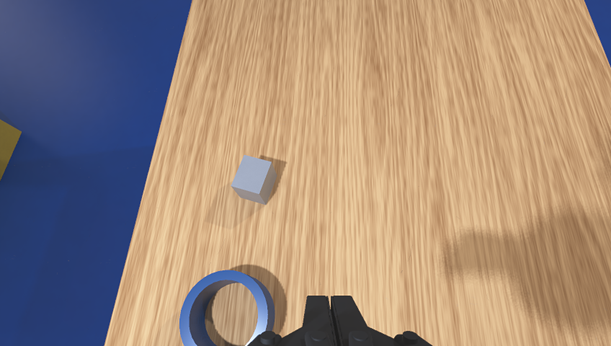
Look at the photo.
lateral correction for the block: left
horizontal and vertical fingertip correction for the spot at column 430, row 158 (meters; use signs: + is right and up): 0.171, 0.047
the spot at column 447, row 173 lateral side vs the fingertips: right
